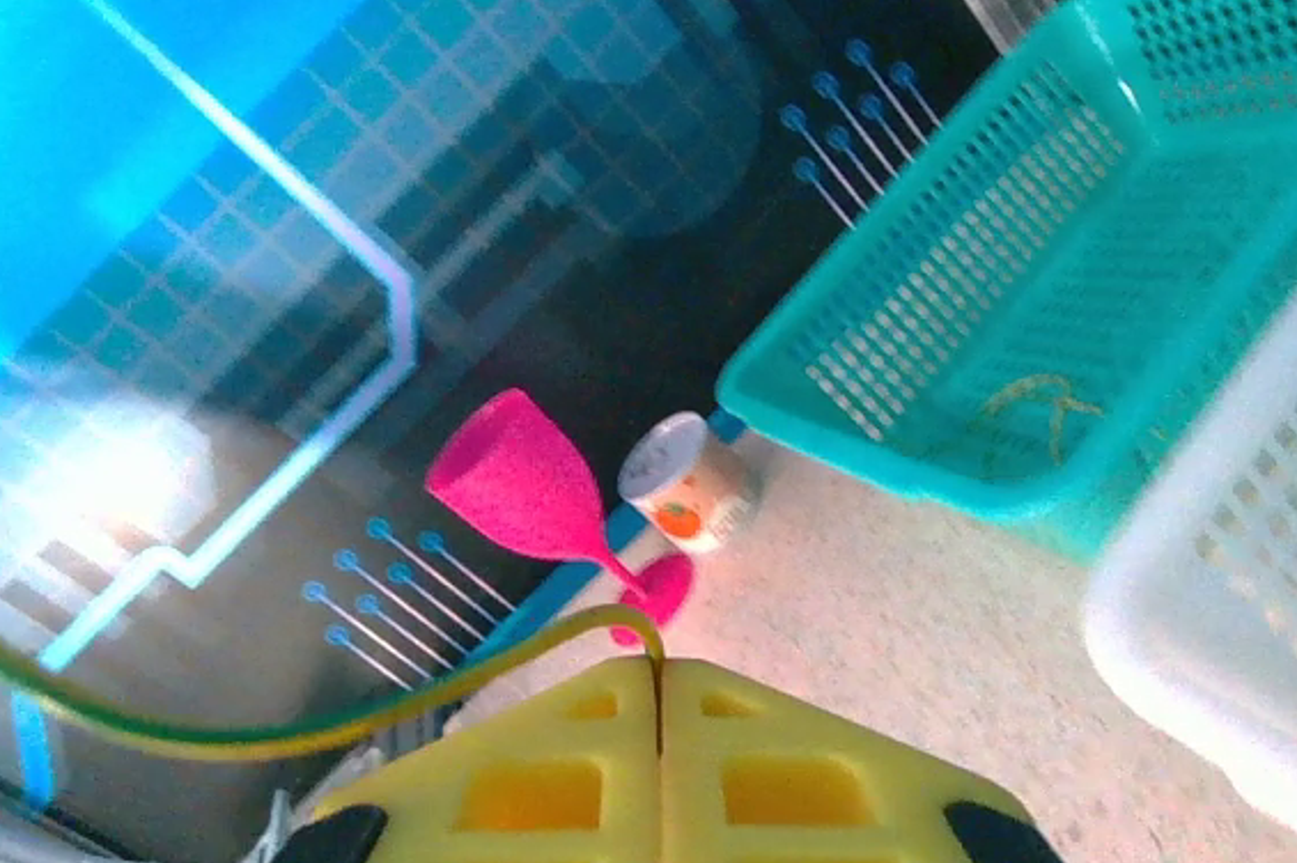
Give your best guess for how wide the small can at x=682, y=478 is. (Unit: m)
about 0.092 metres
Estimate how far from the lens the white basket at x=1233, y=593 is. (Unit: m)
about 0.251 metres
